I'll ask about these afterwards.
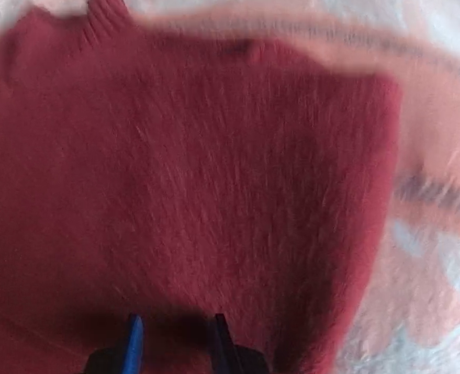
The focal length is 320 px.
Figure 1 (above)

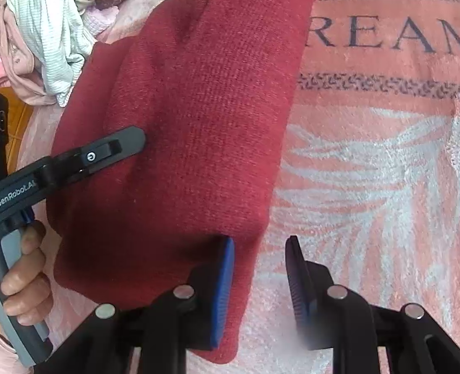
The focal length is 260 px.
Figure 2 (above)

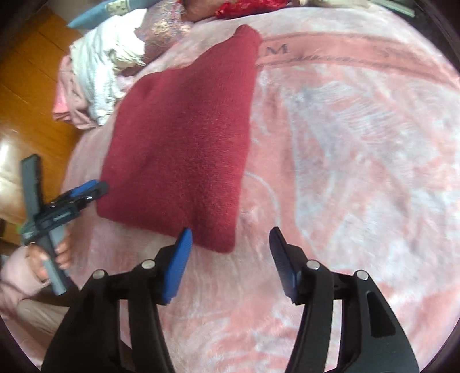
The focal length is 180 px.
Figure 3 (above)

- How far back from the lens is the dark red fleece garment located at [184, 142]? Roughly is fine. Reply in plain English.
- 17cm, roughly.
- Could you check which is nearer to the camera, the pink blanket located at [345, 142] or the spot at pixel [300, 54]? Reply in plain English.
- The closer one is the pink blanket located at [345, 142].
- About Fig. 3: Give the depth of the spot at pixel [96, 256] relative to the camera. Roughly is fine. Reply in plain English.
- Estimated at 27cm.
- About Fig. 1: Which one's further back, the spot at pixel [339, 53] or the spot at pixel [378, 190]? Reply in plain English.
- The spot at pixel [339, 53].
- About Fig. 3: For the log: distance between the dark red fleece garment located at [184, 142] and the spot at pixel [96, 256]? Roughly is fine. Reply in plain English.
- About 33cm apart.
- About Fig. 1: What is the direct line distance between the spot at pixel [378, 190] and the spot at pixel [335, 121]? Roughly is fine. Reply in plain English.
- It's about 4cm.
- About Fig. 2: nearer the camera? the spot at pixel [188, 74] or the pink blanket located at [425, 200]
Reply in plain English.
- The pink blanket located at [425, 200] sits closer.
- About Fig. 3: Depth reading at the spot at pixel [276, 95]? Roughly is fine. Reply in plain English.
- Roughly 21cm from the viewpoint.
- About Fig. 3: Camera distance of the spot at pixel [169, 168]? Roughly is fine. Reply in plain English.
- Roughly 17cm from the viewpoint.
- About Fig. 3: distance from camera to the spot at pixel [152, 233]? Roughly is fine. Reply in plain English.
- About 22cm.
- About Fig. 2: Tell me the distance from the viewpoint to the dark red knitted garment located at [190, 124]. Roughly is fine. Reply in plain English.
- Somewhere near 14cm.
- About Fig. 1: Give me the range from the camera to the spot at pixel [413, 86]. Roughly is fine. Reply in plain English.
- Close to 18cm.
